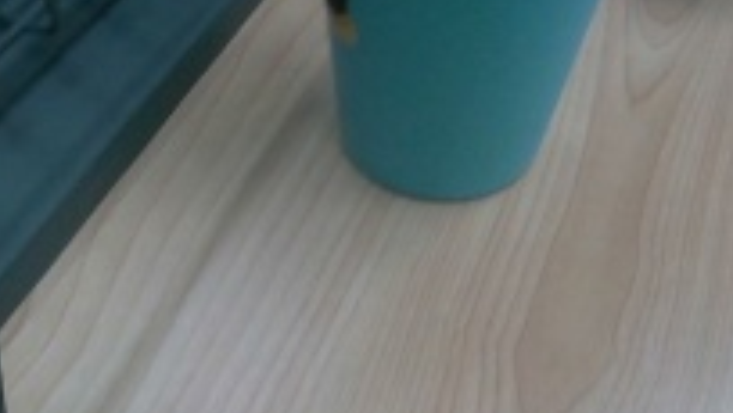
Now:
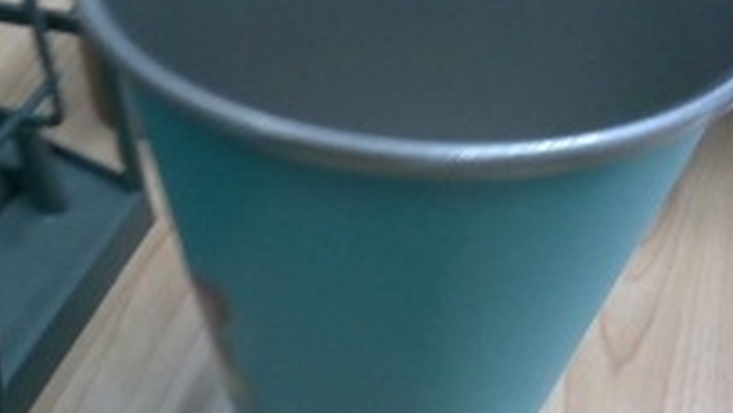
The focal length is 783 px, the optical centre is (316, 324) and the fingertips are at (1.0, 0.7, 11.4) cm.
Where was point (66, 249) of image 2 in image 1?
out of view
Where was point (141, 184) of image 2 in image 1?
out of view
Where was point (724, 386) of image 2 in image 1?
[720, 119]
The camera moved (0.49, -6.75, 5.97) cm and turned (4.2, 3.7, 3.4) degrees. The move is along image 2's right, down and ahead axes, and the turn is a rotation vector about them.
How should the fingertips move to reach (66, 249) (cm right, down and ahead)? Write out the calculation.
Match in image 1: out of view, so can't triangulate
Depth ≈ 20.1 cm
Right of the camera = (x − centre x) × depth / focal length = (66 − 316) × 20.1 / 783 = -6.4 cm
Down from the camera = (y − centre y) × depth / focal length = (249 − 324) × 20.1 / 783 = -1.9 cm
From the fingertips = (right, down, depth) − fingertips = (-6.4, -1.9, 20.1) − (1.0, 0.7, 11.4) = (-7.4, -2.6, 8.7) cm
Would closing now pinch that exact spot? no
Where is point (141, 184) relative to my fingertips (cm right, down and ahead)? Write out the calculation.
Match in image 1: out of view, so can't triangulate
Depth ≈ 22.0 cm
Right of the camera = (x − centre x) × depth / focal length = (141 − 316) × 22.0 / 783 = -4.9 cm
Down from the camera = (y − centre y) × depth / focal length = (184 − 324) × 22.0 / 783 = -3.9 cm
From the fingertips = (right, down, depth) − fingertips = (-4.9, -3.9, 22.0) − (1.0, 0.7, 11.4) = (-5.9, -4.6, 10.6) cm
Would closing now pinch that exact spot? no
